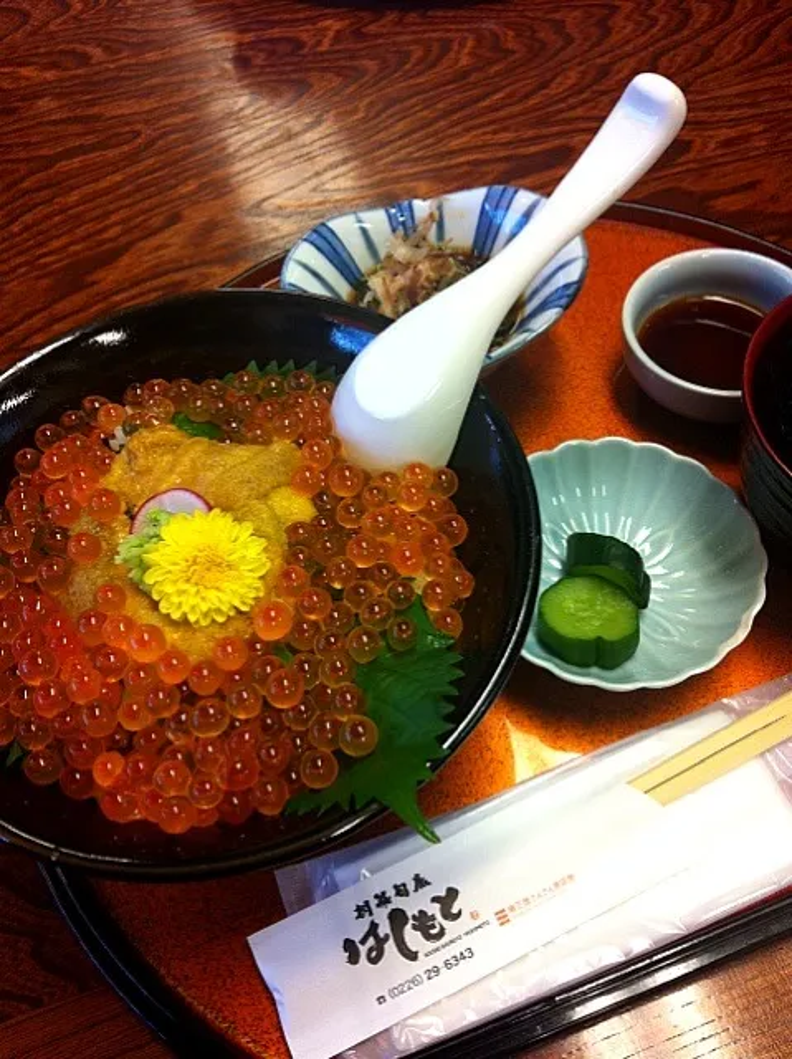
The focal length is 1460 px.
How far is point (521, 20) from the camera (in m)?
0.674
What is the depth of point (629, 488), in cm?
49.4
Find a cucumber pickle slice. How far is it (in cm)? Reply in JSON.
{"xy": [589, 622], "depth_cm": 44.1}
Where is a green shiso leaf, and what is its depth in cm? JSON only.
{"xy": [400, 728], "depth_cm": 40.0}
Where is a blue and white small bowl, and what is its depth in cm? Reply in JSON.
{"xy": [457, 224], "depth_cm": 54.1}
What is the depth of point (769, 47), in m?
0.644
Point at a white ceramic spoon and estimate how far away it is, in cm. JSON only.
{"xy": [472, 311], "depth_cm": 44.6}
